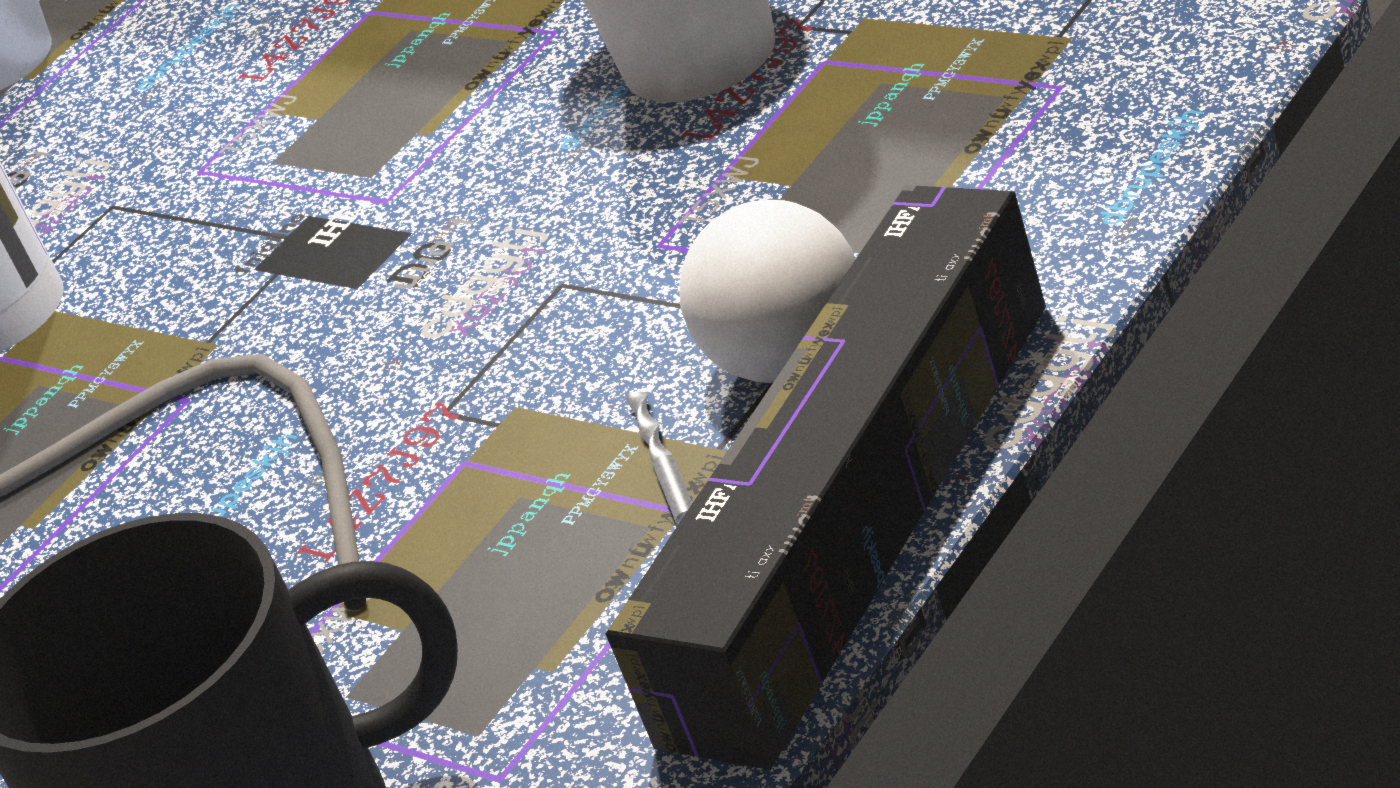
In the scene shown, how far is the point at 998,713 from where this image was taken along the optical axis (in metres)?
0.46

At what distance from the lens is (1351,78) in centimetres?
57.2

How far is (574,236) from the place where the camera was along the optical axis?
1.02m

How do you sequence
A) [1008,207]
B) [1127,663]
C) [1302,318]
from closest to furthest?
[1127,663], [1302,318], [1008,207]

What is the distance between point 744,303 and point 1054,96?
176mm

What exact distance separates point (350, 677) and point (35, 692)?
0.326ft

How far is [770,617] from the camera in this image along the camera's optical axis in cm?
77.5

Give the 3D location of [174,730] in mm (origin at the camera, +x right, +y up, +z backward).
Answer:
(-133, -85, -739)

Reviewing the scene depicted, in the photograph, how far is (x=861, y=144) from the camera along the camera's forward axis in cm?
100.8

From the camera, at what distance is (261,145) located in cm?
112.9

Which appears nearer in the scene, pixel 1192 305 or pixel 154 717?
pixel 1192 305

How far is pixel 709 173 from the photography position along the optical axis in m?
1.02

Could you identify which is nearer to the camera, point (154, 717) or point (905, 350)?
point (154, 717)

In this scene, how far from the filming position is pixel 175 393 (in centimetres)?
100.6

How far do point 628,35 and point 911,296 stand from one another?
237mm

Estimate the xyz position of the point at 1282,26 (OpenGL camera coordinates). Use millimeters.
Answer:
(198, 125, -990)

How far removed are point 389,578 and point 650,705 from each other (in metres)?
0.08
